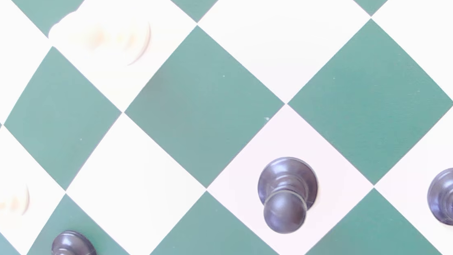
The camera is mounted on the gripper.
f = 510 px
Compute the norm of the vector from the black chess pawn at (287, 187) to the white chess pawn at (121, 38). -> Around 6.5 centimetres, point to point.
